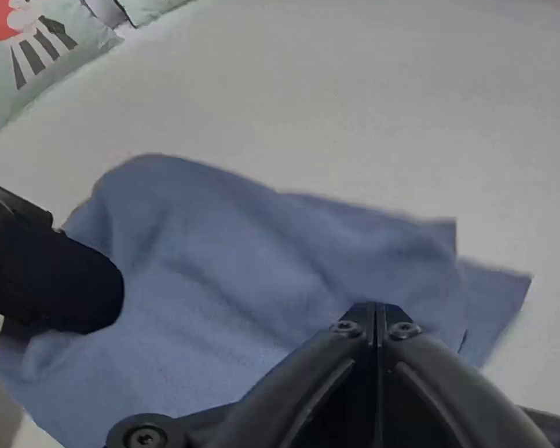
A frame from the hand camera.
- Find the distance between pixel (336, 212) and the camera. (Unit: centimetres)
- 19.1 cm
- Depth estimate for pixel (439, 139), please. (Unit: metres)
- 0.221 m
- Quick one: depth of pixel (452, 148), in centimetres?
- 21.1 cm
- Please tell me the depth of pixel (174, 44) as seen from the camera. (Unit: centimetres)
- 56.2 cm
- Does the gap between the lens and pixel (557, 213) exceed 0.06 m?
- yes
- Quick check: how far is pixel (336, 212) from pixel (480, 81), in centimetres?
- 22.1 cm
